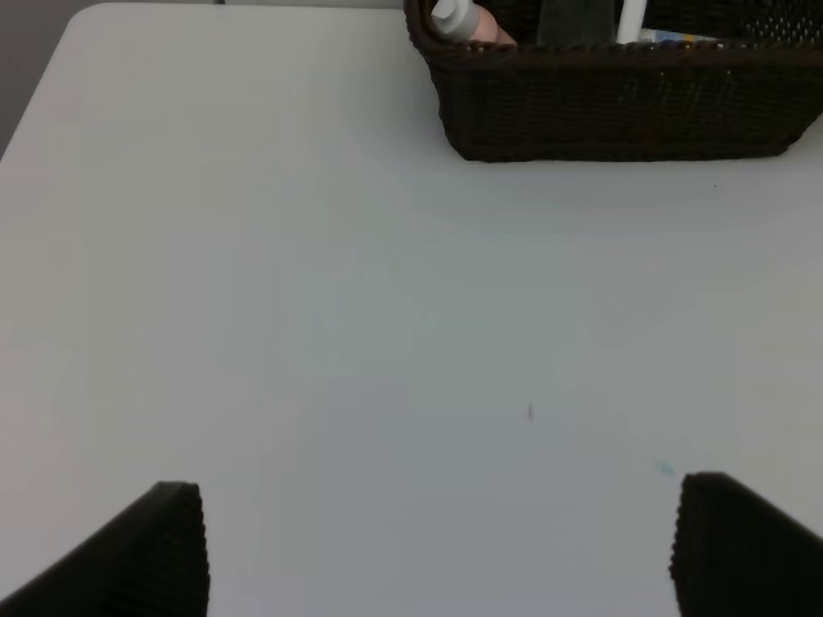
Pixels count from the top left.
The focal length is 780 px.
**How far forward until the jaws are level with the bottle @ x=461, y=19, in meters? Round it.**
Around 0.34 meters to go.

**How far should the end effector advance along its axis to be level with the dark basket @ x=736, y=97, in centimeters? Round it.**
36 centimeters from the fingertips.

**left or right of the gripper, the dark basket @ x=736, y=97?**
Right for the dark basket @ x=736, y=97.

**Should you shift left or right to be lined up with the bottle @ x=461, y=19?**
Right, that's it.

